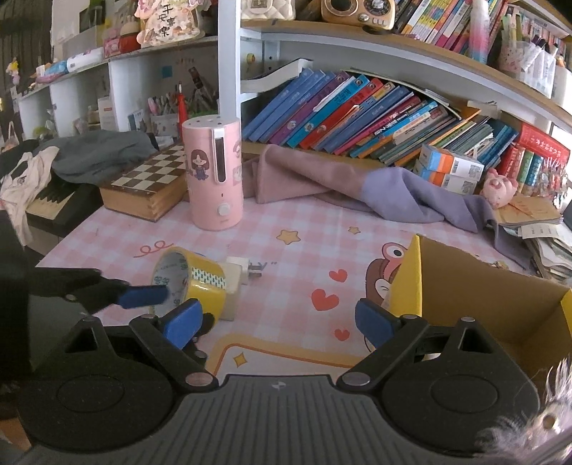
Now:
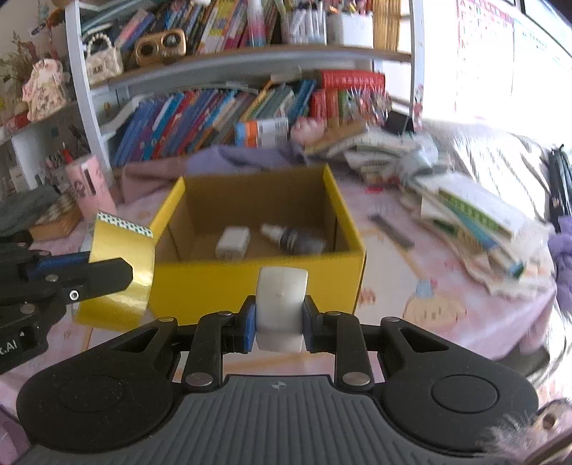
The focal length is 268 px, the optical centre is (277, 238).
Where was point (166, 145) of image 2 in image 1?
[325, 138]
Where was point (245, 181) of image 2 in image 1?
[495, 278]
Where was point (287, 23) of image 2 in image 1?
[515, 52]
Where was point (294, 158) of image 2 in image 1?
[483, 223]
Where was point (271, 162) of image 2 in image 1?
[458, 216]
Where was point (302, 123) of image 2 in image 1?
[499, 180]
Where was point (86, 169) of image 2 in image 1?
[220, 138]
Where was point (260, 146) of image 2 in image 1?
[446, 188]
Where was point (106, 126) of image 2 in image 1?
[249, 83]
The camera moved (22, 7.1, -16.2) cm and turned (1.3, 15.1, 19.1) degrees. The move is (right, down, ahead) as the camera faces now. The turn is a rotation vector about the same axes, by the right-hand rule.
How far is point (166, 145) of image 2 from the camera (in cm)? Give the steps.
Same point in image 1: (325, 138)
Lens distortion: too large to triangulate
Depth ≈ 72.8 cm
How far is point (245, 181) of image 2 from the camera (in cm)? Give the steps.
Same point in image 1: (495, 278)
Lens distortion: too large to triangulate
Depth ≈ 42.1 cm
